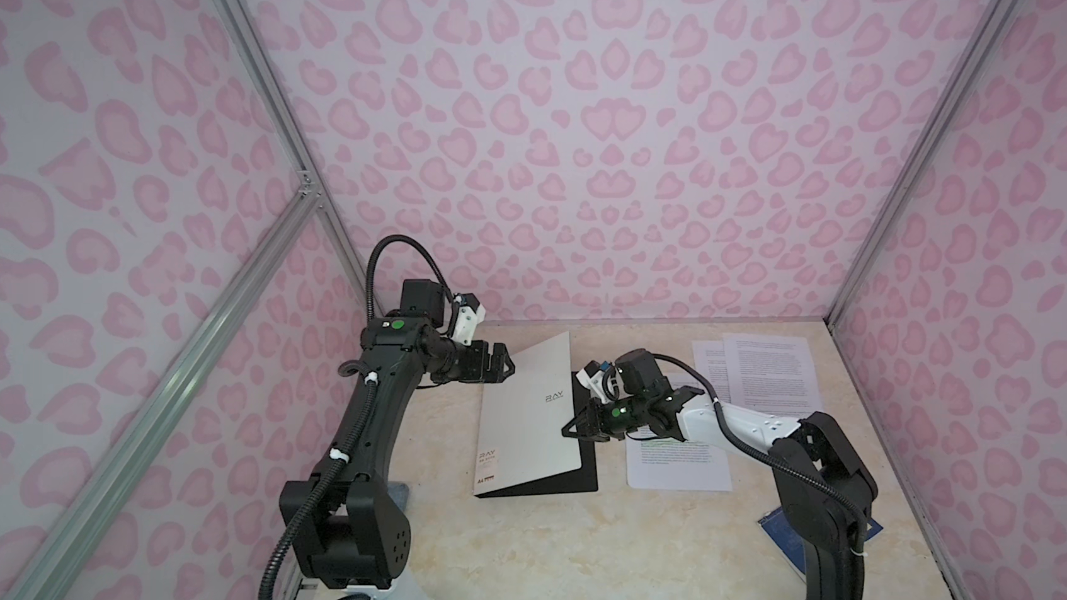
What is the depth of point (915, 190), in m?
0.956
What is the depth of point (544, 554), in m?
0.860
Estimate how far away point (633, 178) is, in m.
0.976
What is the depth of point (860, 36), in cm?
78.7
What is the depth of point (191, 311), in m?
0.677
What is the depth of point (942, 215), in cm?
91.0
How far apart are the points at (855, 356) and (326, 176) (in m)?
1.284
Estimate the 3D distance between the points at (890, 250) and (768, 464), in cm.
82.0
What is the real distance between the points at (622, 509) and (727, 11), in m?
0.883
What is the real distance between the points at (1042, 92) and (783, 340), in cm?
63.0
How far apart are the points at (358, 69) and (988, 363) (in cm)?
120.2
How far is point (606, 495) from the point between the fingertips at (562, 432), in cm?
16.5
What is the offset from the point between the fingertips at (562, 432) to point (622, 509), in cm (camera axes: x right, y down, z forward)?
11.5, 15.6, 3.5
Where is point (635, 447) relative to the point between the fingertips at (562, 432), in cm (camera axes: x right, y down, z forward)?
14.9, 5.1, 11.9
